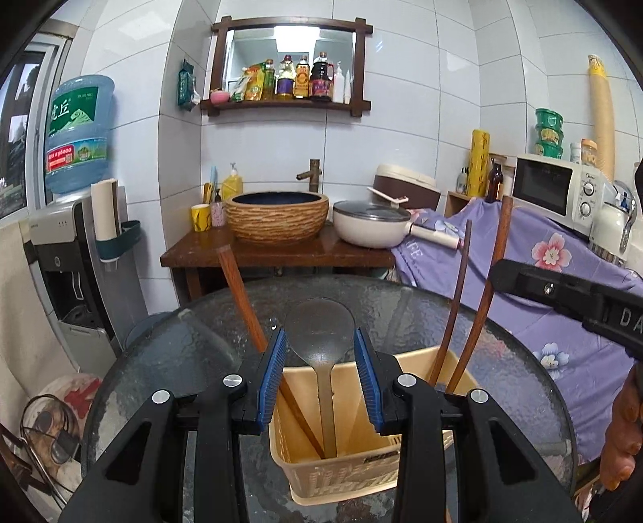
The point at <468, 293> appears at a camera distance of 27.0 inches.
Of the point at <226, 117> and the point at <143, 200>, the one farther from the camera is the point at <226, 117>.
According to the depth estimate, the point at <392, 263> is 31.4 inches from the camera.
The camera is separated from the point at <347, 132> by 40.4 inches.
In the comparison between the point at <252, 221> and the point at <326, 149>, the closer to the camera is the point at <252, 221>.
